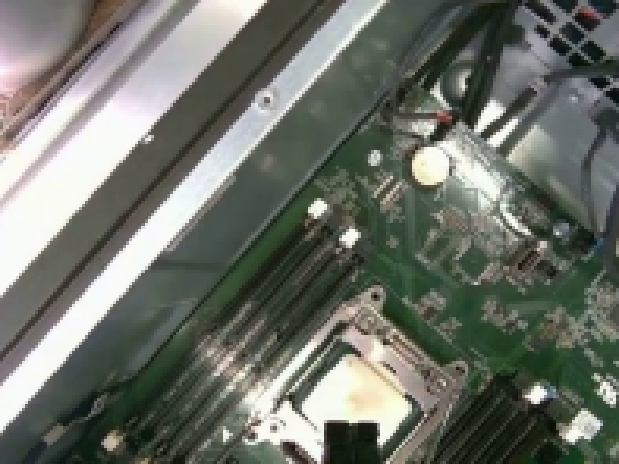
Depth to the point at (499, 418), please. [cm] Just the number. 24
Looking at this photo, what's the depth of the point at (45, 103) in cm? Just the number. 29
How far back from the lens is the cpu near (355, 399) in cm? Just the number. 24
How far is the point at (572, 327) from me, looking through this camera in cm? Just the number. 24
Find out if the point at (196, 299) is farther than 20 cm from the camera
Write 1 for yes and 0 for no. 1
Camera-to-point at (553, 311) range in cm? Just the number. 24
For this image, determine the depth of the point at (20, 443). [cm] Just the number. 17
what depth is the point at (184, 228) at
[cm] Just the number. 10
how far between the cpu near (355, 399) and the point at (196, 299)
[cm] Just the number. 9
